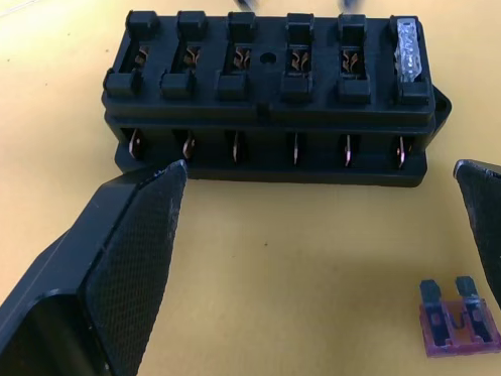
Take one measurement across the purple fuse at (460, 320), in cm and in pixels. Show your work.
True span ~ 1.8 cm
Edges: (457, 277), (464, 355)
Span in the image = sqrt((464 - 457)**2 + (355 - 277)**2) = 78 px
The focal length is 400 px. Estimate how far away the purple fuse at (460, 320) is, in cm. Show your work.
Depth = focal length * true span / span in the image = 400 * 1.8 / 78 = 9.2 cm
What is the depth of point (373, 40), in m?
0.114
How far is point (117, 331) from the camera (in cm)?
6.3
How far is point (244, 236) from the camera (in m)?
0.113
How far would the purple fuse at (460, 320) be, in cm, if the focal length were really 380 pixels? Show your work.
Depth = focal length * true span / span in the image = 380 * 1.8 / 78 = 8.8 cm
